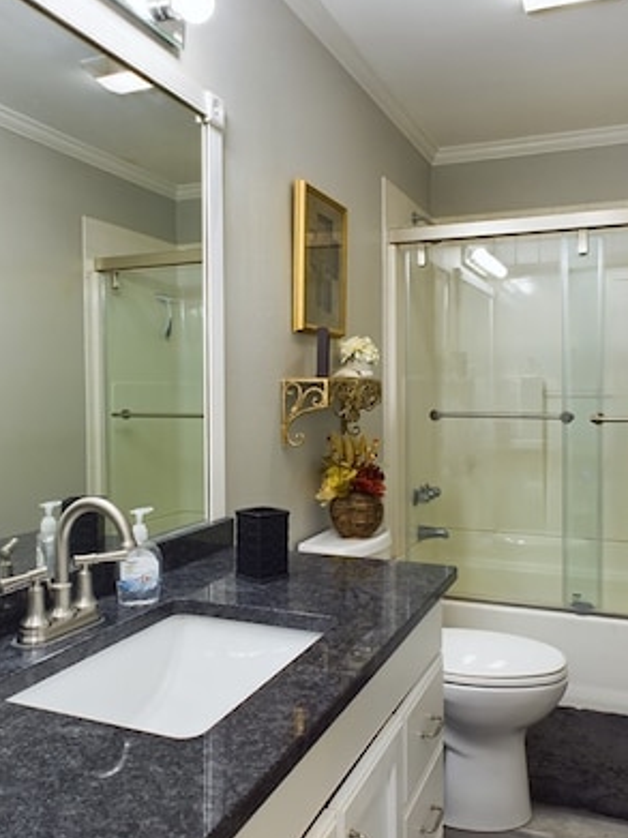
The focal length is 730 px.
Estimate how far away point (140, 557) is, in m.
1.340
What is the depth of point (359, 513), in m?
2.281
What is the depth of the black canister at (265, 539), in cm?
154.8
